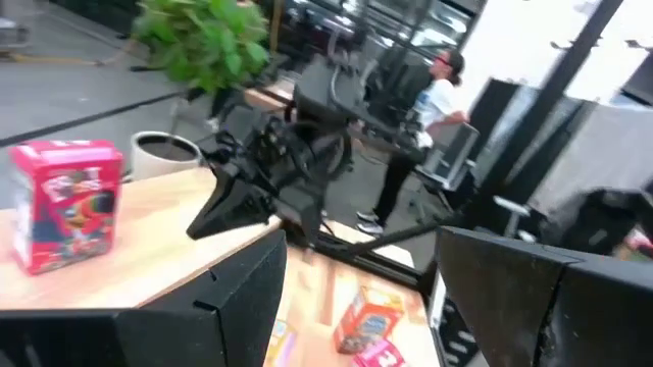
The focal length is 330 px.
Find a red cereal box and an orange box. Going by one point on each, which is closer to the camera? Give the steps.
Red cereal box: at (66, 171), depth ≈ 28.2 cm
Orange box: at (374, 310), depth ≈ 55.3 cm
Depths: 28.2 < 55.3
Closer: red cereal box
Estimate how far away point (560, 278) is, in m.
0.061
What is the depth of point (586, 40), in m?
0.588
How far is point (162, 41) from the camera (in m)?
0.501
